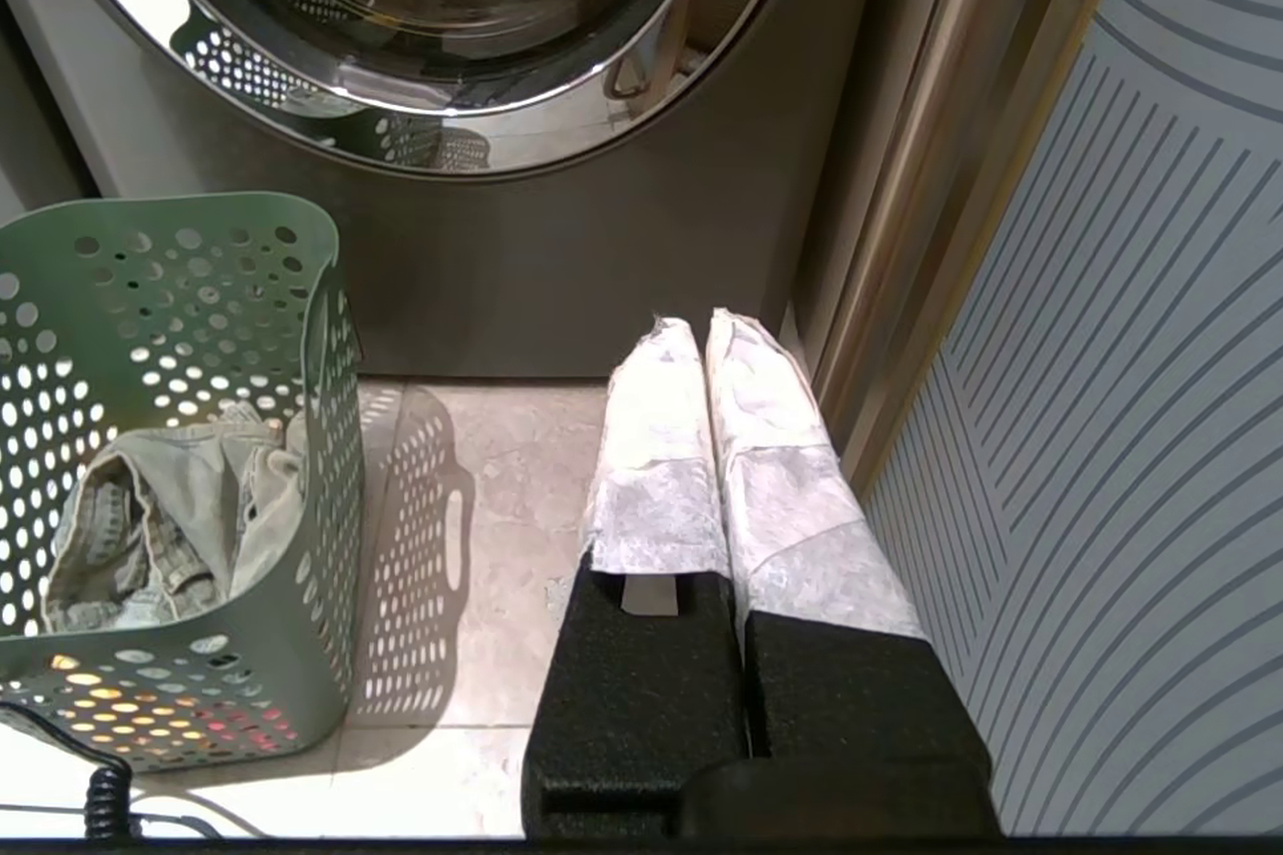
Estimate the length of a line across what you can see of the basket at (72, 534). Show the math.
True span ≈ 39.3 cm
Edge pixels: (68, 202), (76, 738)
Apparent span = √((76 − 68)² + (738 − 202)²) = 536 px
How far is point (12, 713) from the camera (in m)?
0.53
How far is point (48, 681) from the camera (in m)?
0.50
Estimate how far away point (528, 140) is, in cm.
63.6
